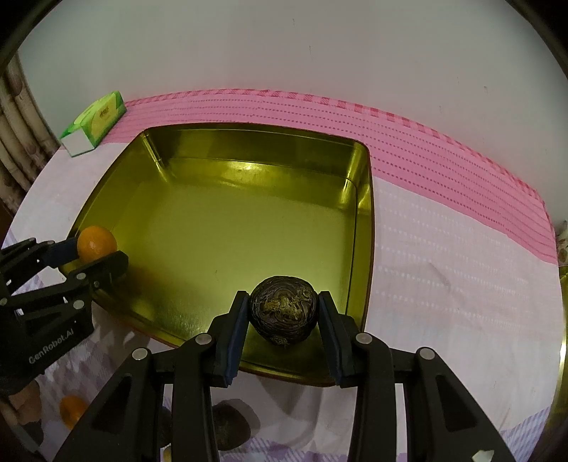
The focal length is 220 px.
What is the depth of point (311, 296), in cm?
10.8
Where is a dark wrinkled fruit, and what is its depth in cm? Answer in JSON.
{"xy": [283, 313], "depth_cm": 10.0}
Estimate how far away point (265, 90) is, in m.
0.298
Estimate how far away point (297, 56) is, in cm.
23.7
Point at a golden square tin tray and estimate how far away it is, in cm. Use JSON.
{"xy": [248, 141], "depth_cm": 18.9}
